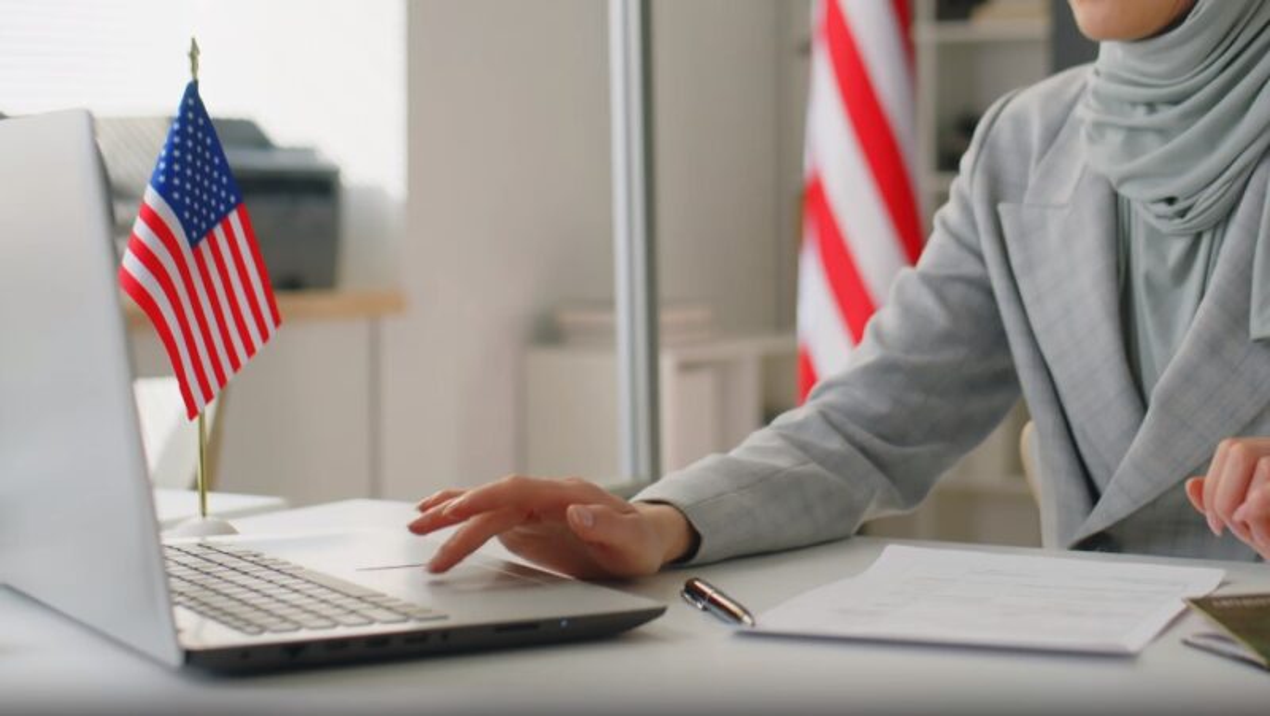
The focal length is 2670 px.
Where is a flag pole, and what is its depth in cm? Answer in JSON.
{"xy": [203, 427], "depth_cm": 199.5}
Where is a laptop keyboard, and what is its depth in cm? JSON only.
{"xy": [275, 594], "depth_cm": 153.6}
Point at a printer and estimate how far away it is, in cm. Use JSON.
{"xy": [262, 183], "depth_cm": 374.1}
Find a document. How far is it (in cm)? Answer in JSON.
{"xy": [996, 602], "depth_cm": 156.8}
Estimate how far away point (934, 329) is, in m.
2.088
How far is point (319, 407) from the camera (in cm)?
390.4
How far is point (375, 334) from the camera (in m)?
4.011
